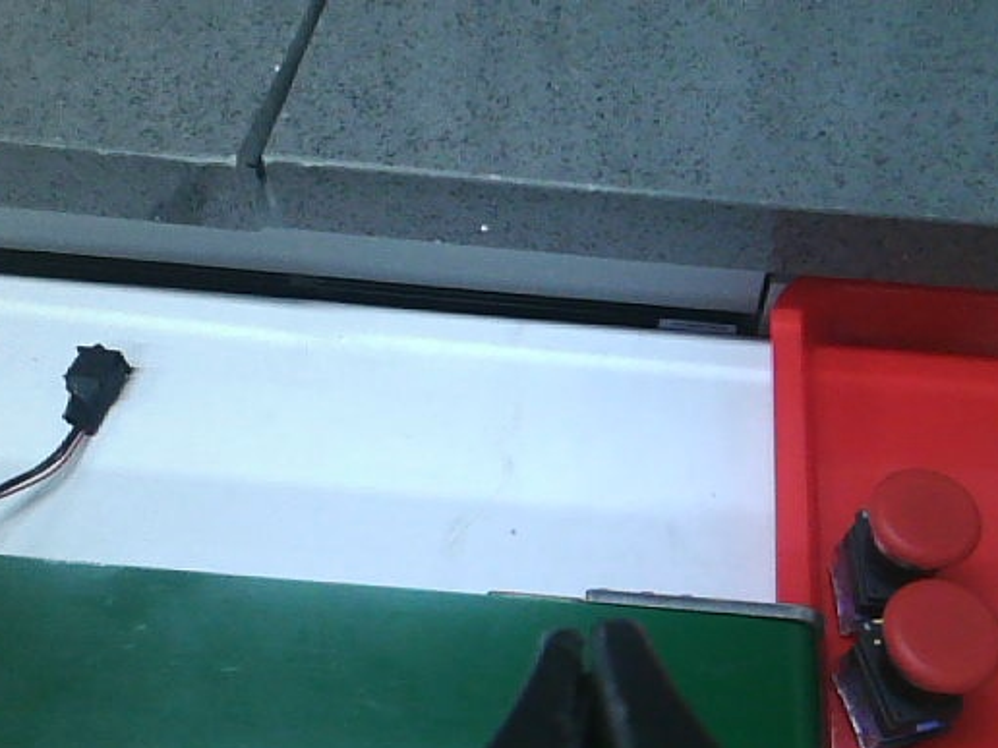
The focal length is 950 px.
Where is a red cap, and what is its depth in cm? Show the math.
Pixel: (942, 636)
Endpoints: (942, 580), (942, 692)
Apparent span = 692 - 580 = 112 px
Actual span ≈ 3.6 cm
Depth = focal length * actual span / apparent span = 950 * 3.6 / 112 = 30.5 cm
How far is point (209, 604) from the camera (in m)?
0.310
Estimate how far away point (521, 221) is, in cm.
40.5
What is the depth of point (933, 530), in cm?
32.1
